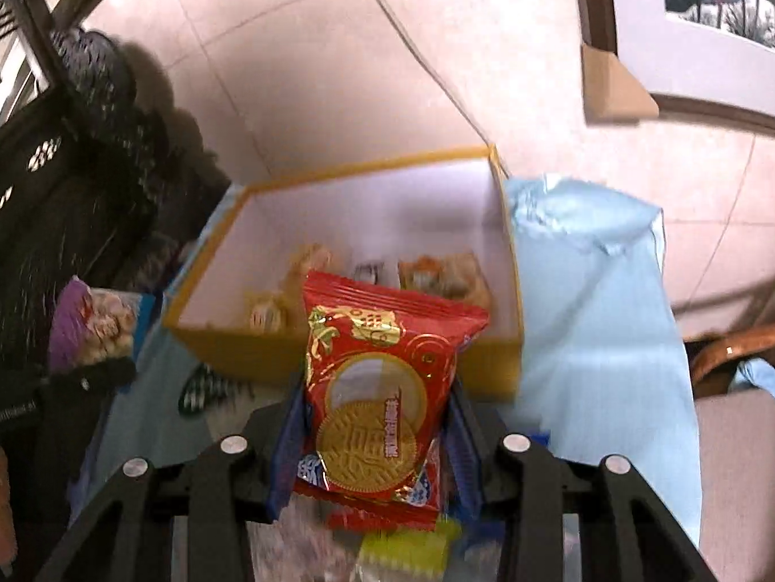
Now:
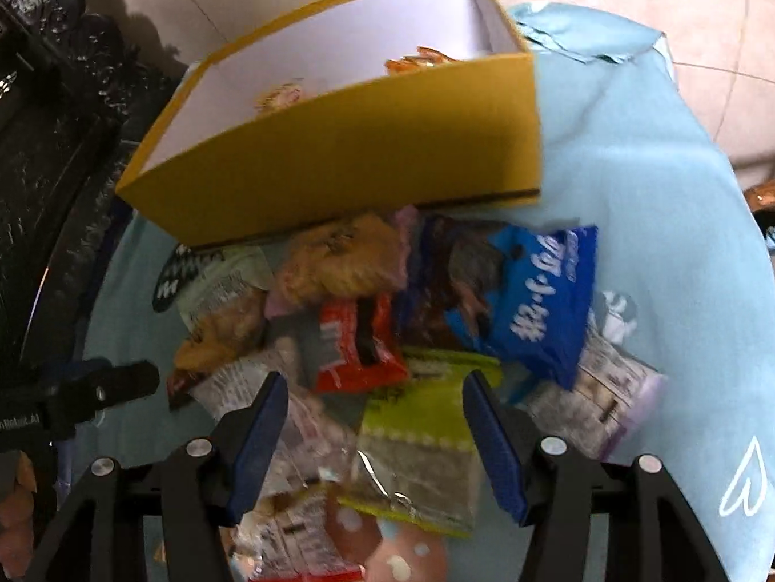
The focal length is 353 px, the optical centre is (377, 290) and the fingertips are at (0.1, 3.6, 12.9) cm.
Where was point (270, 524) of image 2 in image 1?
out of view
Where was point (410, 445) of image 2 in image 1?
[393, 570]
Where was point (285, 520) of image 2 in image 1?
out of view
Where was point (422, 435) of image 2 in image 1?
[402, 563]
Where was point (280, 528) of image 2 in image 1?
out of view
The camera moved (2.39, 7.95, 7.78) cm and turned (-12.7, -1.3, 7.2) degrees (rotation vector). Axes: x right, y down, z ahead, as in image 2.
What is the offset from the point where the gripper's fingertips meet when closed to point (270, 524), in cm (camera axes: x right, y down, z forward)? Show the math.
Match in image 1: out of view, so can't triangulate
Estimated depth ≈ 16.3 cm
Right of the camera ≈ -6.1 cm
Down from the camera ≈ 13.5 cm
Offset = (right, down, depth) - fingertips = (-6.1, 13.5, 16.3) - (0.1, 3.6, 12.9) = (-6.2, 9.9, 3.4) cm
Between the fingers? no
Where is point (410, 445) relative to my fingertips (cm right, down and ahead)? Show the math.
Match in image 1: (393, 570)
Lens distortion: too large to triangulate
Estimated depth ≈ 17.8 cm
Right of the camera ≈ 1.8 cm
Down from the camera ≈ 8.4 cm
Offset = (right, down, depth) - fingertips = (1.8, 8.4, 17.8) - (0.1, 3.6, 12.9) = (1.7, 4.8, 4.9) cm
Between the fingers? no
